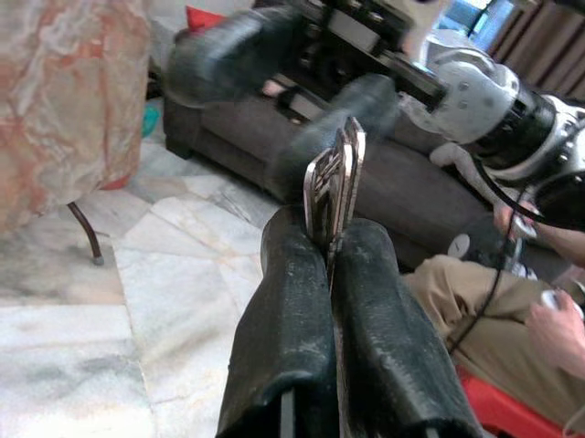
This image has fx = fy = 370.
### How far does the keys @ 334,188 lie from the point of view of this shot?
Approx. 3.0in

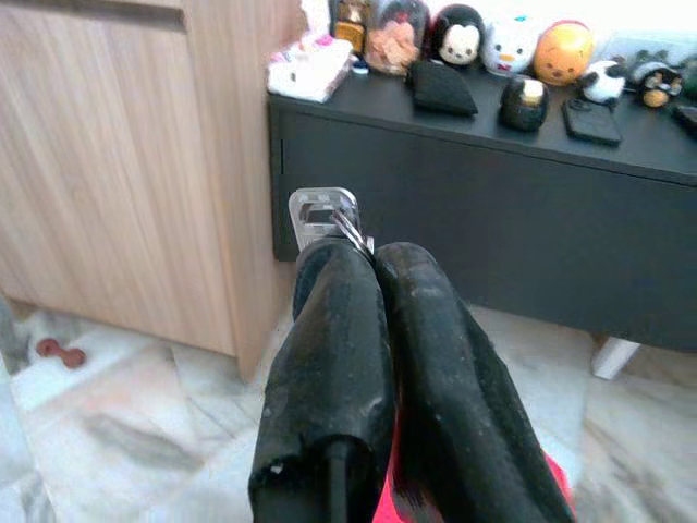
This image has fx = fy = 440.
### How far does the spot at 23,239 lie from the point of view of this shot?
Approx. 31.4in

